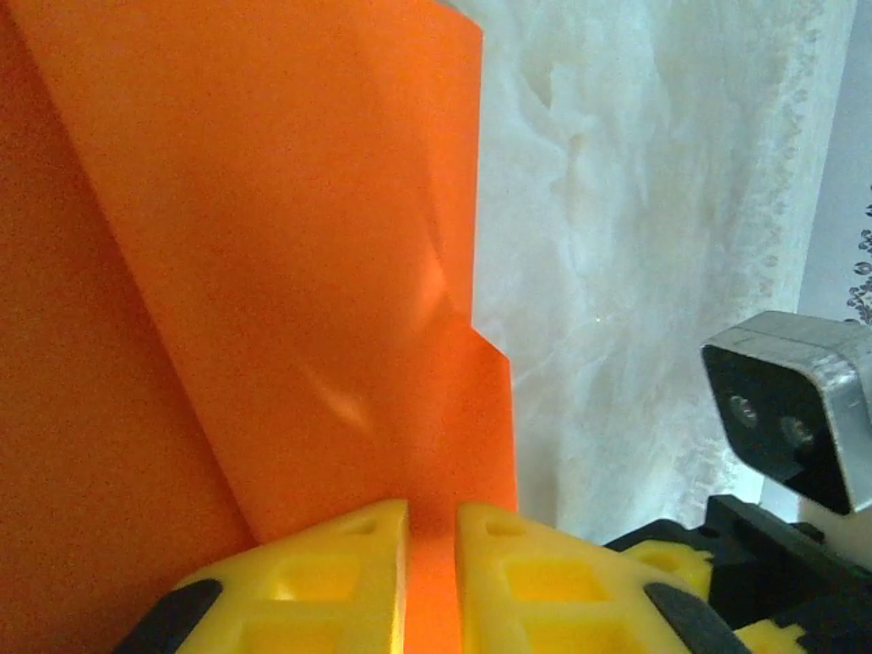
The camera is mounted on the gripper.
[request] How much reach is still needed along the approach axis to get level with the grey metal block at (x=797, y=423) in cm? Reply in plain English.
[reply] The approach depth from the fingertips to the grey metal block at (x=797, y=423) is about 4.1 cm.
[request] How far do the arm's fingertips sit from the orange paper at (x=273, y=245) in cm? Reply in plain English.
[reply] The distance from the fingertips to the orange paper at (x=273, y=245) is 5.6 cm.
